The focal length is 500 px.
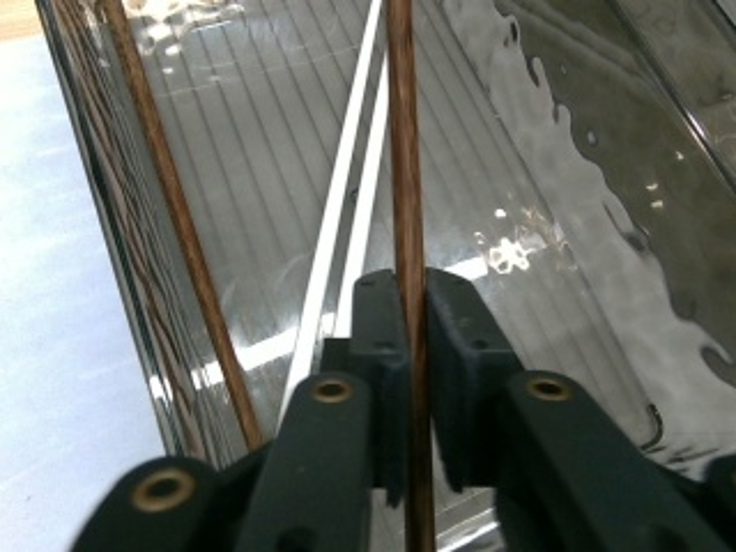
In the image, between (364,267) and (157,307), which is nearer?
(157,307)

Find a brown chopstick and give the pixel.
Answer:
[401, 139]

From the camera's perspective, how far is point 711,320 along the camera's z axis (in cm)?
15.3

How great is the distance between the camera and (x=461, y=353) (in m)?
0.079

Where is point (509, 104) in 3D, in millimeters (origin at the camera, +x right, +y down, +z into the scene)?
(61, -74, 214)

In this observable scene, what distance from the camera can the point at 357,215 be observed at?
7.62 inches

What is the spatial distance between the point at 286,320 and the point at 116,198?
0.248 feet

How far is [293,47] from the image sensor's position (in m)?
0.217

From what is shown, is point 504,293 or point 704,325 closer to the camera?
point 704,325

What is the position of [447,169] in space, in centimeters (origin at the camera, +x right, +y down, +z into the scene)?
(3.3, -4.5, 20.8)

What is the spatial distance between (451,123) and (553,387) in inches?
6.52

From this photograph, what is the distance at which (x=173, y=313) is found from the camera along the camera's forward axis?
0.156 metres

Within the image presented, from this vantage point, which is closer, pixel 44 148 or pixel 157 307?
pixel 157 307

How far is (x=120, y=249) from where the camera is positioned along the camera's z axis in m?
0.107

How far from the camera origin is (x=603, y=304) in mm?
196

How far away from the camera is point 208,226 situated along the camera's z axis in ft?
0.613

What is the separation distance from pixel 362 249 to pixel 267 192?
0.143 ft

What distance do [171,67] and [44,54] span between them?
51 millimetres
